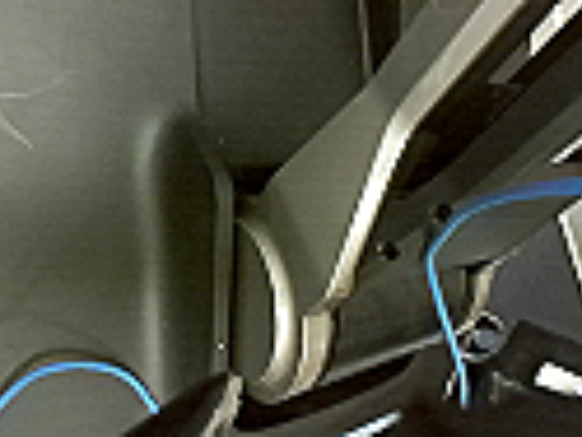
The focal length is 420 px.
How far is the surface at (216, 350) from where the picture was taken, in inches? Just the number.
9.7

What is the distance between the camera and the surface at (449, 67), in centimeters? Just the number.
15.9

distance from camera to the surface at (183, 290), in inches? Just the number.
9.8

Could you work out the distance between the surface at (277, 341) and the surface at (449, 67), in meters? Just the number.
0.150

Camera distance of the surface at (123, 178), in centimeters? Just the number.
24.2

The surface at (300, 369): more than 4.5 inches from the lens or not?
Yes.

